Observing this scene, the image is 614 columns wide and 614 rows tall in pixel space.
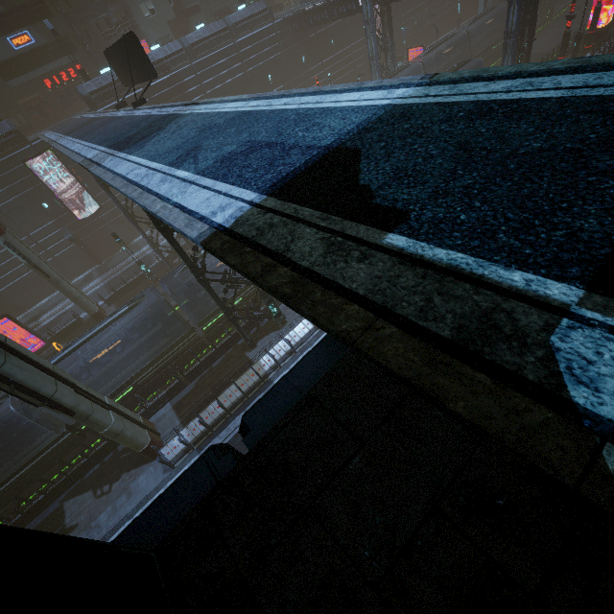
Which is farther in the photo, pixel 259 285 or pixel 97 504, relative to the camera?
pixel 97 504

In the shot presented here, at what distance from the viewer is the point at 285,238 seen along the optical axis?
3.30 m

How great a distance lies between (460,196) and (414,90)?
3432 millimetres

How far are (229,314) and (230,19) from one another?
3771 centimetres

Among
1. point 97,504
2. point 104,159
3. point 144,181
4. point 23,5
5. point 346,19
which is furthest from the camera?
point 346,19

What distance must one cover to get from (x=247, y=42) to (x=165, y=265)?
1120 inches

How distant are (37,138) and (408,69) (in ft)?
123

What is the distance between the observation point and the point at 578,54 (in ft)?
101

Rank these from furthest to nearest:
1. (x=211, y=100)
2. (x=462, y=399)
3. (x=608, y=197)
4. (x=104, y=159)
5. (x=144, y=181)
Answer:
(x=211, y=100)
(x=104, y=159)
(x=144, y=181)
(x=608, y=197)
(x=462, y=399)

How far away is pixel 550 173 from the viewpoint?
8.69 feet

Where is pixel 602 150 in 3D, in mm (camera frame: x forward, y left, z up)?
(2637, -2534, 1347)

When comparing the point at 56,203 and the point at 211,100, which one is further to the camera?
the point at 56,203

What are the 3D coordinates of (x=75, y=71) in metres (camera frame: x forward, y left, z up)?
(36.66, 27.66, 28.12)

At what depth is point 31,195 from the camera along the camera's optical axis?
29547mm

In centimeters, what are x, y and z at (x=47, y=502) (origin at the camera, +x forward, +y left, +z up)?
(1605, 1356, -1020)

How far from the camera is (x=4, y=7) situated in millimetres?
29984

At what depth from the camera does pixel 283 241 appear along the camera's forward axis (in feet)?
10.8

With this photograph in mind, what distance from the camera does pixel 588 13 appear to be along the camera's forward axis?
42625mm

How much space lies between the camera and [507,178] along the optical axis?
278cm

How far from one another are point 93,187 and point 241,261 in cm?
3854

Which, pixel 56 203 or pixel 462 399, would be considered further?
pixel 56 203

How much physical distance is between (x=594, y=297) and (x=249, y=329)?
19.1 m

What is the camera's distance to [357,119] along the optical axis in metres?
5.03
